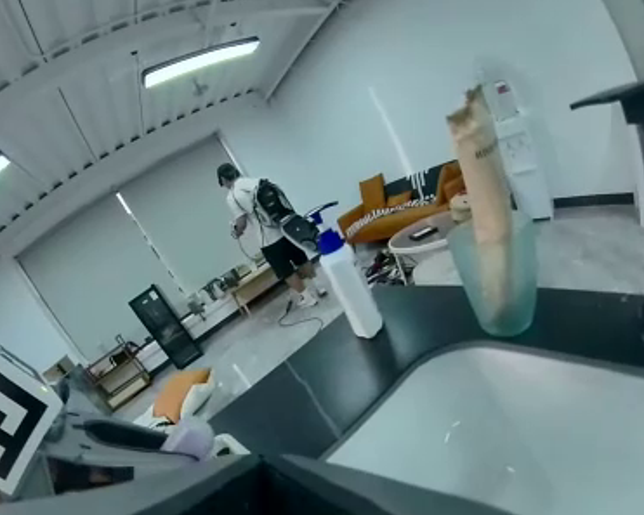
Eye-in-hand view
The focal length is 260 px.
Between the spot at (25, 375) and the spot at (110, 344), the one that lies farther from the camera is the spot at (110, 344).
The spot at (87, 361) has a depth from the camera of 2.3 metres.
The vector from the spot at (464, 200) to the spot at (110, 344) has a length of 3.9 metres.
